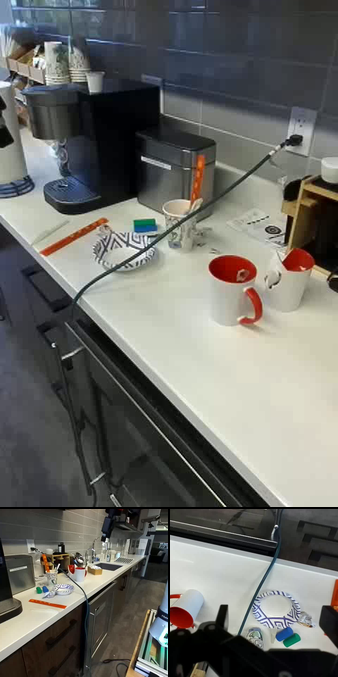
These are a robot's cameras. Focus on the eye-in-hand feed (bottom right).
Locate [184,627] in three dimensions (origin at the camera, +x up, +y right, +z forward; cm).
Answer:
(-11.6, -23.1, 55.2)

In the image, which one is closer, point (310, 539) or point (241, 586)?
point (241, 586)

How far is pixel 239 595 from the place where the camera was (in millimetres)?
580

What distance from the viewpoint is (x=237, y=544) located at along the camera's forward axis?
1.759ft

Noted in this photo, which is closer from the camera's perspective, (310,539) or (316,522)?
(310,539)

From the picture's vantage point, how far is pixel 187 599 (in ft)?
1.815

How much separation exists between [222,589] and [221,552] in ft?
0.430

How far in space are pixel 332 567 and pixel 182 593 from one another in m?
0.524

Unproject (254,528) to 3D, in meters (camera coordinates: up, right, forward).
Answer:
(0.239, -0.001, 0.633)

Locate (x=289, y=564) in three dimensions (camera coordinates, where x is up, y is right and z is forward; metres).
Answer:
(0.081, 0.102, 0.500)

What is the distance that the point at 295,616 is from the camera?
578mm

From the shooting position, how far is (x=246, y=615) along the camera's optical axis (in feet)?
1.877

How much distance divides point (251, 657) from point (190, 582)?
550mm

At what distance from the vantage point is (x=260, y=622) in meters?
0.602

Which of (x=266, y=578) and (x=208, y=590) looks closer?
(x=266, y=578)

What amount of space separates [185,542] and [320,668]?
1.712ft

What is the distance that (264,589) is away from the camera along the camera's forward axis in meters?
0.546

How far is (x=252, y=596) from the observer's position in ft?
1.876

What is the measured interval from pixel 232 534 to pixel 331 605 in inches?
14.91

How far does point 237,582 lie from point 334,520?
39.32 inches

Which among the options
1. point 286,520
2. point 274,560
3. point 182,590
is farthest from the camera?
point 286,520

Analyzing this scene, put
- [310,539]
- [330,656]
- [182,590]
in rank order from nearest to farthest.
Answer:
1. [330,656]
2. [182,590]
3. [310,539]

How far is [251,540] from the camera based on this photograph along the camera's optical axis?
20.75 inches
